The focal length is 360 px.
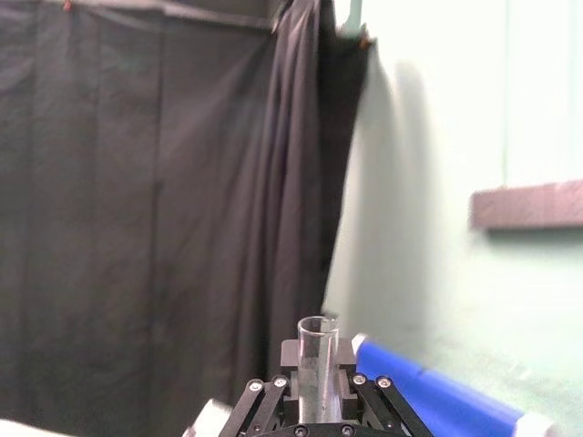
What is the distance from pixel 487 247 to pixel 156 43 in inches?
46.63

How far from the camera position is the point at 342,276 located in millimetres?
1382

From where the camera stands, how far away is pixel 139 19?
3.897 ft

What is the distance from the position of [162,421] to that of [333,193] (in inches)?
36.25

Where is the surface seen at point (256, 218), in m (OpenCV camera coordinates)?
(-0.119, -0.019, 1.106)

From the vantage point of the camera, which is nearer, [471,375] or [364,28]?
[471,375]

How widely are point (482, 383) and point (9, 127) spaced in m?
1.462

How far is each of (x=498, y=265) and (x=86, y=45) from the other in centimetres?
134.9

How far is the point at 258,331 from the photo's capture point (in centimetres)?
103.5

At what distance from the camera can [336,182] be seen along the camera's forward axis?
1.255 m

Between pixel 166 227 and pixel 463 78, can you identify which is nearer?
pixel 463 78

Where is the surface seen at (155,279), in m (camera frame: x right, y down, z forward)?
(-0.447, 0.179, 1.145)

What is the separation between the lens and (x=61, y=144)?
1.108 metres

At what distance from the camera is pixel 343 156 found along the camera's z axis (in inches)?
50.48

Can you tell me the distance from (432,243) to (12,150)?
1.262 metres

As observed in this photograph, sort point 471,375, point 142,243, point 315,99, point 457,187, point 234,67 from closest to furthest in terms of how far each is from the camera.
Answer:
point 471,375, point 457,187, point 315,99, point 142,243, point 234,67

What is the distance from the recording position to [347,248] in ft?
4.503

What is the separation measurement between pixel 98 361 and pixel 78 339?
92 mm

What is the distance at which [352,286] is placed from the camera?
4.328 feet

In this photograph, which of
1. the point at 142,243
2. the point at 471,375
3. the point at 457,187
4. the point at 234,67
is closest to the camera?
the point at 471,375

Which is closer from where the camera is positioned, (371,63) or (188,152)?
(188,152)

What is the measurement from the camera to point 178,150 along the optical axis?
1.187 m

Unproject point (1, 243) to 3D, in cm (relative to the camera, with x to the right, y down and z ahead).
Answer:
(-87.0, 5.7, 105.3)
